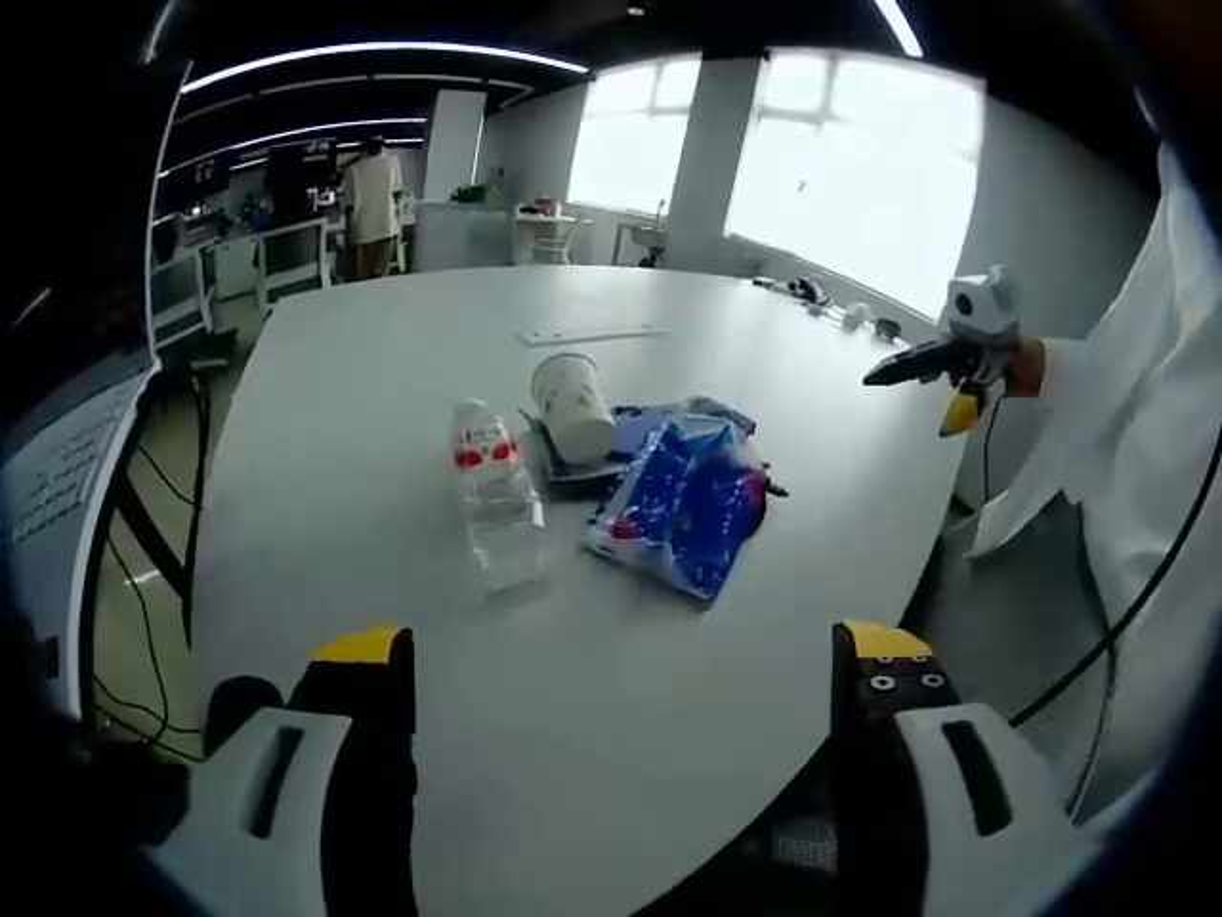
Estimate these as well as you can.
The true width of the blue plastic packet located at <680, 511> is 10.8 centimetres.
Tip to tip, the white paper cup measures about 10.2 centimetres.
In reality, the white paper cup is 5.3 centimetres wide.
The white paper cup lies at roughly 32.9 centimetres from the camera.
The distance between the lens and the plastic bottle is 25.0 centimetres.
